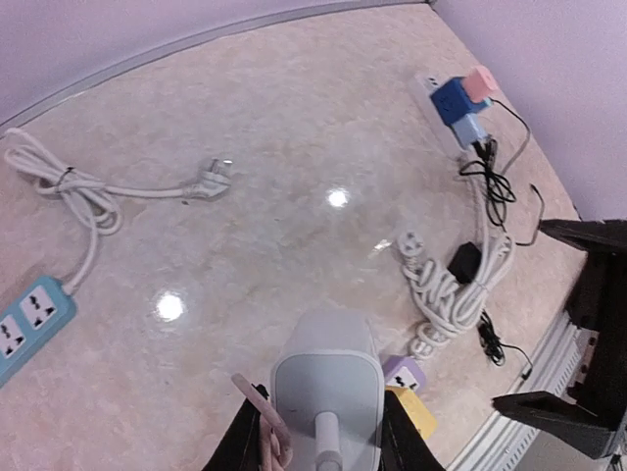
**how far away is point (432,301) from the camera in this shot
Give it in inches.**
It's about 16.3 in away.

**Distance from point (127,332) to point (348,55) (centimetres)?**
It comes to 52.1 cm.

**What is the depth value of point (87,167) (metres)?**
Around 0.345 m.

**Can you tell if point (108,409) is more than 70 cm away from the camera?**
No

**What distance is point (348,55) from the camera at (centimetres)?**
Point (348,55) sits about 52.9 cm away.

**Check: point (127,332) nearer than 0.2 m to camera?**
No

